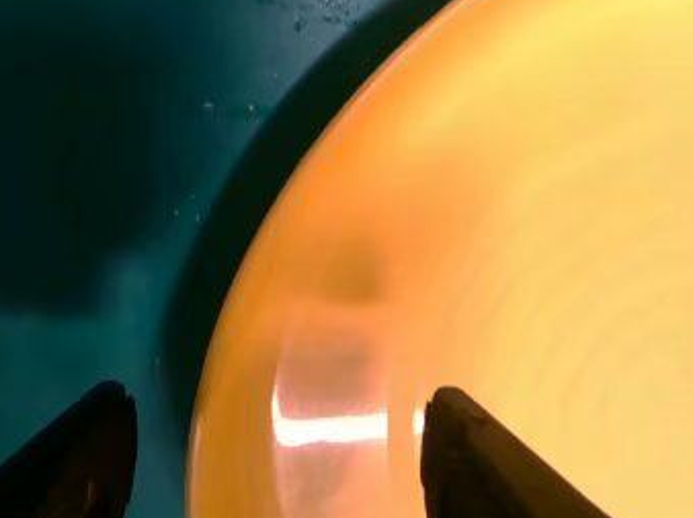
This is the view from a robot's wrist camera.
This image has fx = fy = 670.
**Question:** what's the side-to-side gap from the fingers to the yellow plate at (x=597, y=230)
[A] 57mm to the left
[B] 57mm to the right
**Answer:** B

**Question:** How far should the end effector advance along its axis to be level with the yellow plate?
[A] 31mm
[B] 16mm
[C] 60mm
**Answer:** A

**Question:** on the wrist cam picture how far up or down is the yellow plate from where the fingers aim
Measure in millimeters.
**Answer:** 13mm up

